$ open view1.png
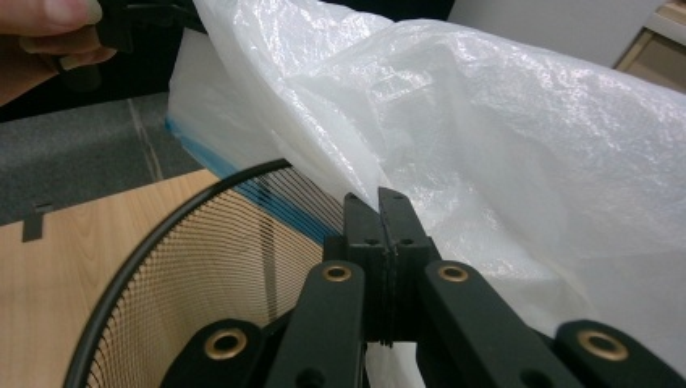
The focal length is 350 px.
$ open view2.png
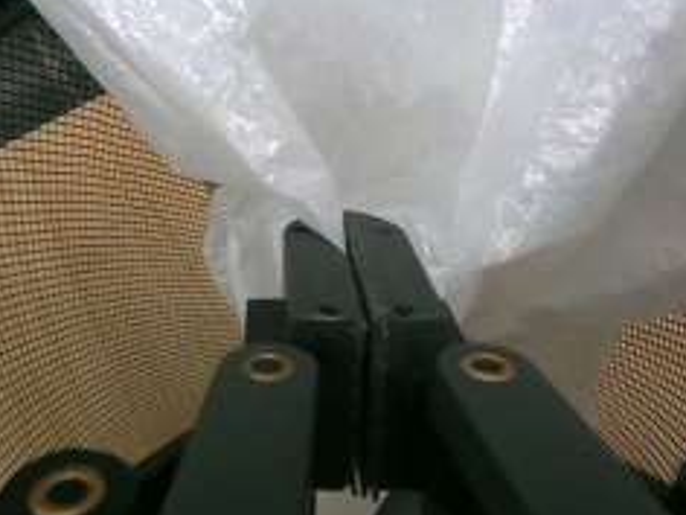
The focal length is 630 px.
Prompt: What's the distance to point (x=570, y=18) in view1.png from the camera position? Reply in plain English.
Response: The camera is 1.21 metres from point (x=570, y=18) in view1.png.

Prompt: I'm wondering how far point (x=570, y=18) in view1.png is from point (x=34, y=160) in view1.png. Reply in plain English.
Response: 1.96 metres or so.

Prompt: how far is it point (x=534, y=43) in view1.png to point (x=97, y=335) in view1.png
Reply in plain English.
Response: I get 1.59 metres.

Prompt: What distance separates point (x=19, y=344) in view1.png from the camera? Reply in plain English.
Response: Maybe 0.37 metres.

